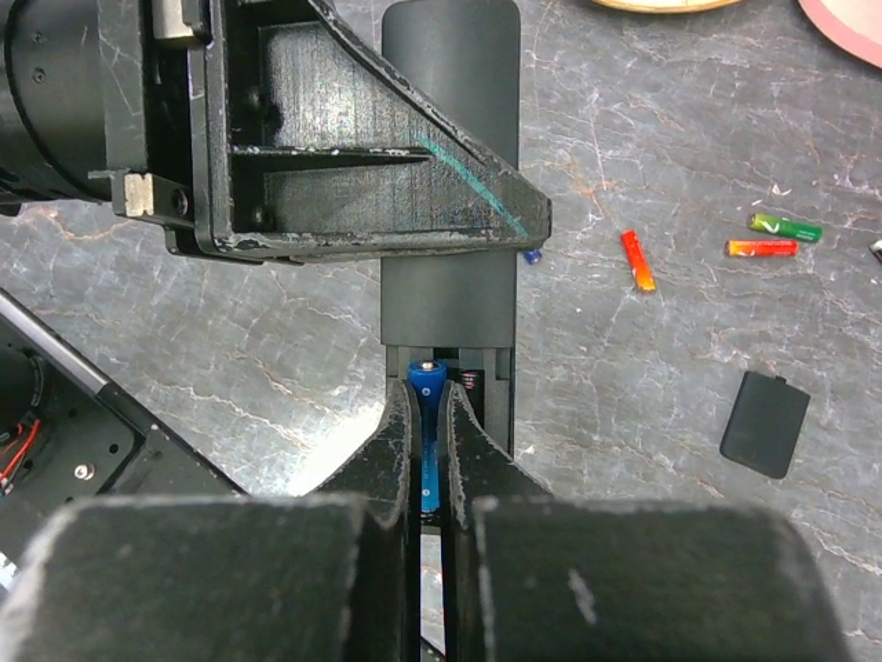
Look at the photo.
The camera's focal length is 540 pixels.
Q1. Could you tell me whether the small black cover would fit into a gap 20 millimeters wide?
A1. No

Q2. How long is the small black cover, as best you can tell?
A2. 59 millimeters

Q3. Distance of the orange battery at pixel (644, 282) relative to the small black cover at pixel (761, 435)?
A3. 115 millimeters

Q4. Checking: how far is the small black cover from my camera right now?
A4. 320 millimeters

Q5. Estimate the camera's range to the orange battery at pixel (644, 282).
A5. 349 millimeters

